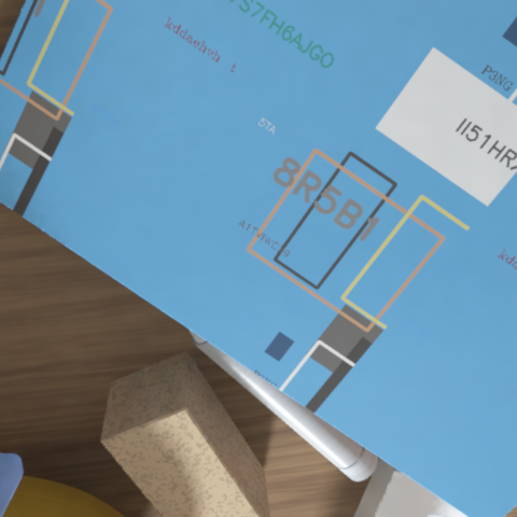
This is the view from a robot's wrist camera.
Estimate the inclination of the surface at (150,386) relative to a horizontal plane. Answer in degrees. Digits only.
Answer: 90
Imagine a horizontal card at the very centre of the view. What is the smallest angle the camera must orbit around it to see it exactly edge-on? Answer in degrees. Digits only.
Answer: 60
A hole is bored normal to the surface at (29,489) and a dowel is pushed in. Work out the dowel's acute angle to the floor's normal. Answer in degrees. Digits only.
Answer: 61
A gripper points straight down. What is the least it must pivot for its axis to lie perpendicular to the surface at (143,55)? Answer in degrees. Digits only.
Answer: 19
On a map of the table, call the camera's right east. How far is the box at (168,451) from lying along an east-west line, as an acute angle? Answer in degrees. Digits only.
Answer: 66
